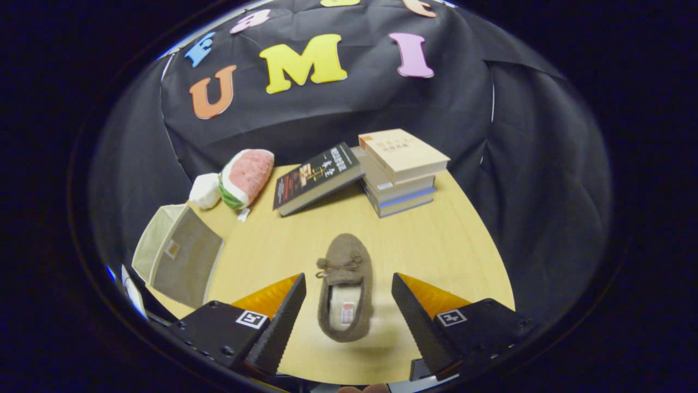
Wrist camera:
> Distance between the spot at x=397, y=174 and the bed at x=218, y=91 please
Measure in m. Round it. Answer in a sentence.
I can't spot any bed.
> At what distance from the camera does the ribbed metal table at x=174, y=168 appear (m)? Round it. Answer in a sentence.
I can't tell, because I don't see any ribbed metal table.
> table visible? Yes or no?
yes
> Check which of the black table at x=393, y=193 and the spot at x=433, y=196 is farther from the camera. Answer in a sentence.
This image doesn't seem to have a black table in it.
